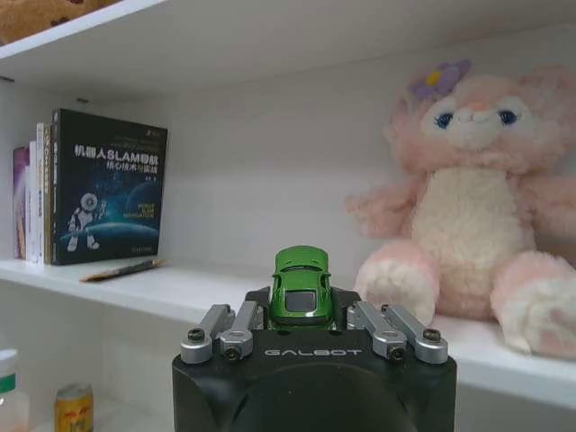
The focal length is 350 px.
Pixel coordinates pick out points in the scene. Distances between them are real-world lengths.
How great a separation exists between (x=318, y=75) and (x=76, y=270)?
18.98 inches

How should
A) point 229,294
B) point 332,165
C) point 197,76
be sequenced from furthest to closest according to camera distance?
point 197,76, point 332,165, point 229,294

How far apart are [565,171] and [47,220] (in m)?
0.736

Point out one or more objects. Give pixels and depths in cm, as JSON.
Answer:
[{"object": "pink plush", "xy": [468, 206], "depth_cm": 33.1}, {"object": "car", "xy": [302, 284], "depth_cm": 18.4}]

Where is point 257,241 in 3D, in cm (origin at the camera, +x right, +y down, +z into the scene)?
(-4.5, 3.9, 60.3)

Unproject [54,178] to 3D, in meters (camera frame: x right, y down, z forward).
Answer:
(-0.376, -0.066, 0.571)

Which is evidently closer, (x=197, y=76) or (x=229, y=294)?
(x=229, y=294)

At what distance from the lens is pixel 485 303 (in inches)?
12.45

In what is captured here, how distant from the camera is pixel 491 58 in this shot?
1.421ft

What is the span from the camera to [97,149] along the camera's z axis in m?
0.610

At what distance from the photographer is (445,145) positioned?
0.356 m

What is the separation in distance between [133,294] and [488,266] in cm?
37.4

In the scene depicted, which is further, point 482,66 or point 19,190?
point 19,190

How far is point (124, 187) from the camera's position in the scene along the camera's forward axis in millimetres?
652

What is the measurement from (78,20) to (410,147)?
44.3 centimetres

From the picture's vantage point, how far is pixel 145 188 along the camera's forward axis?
681 millimetres

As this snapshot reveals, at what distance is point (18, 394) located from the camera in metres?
0.570

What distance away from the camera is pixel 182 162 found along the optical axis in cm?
68.5
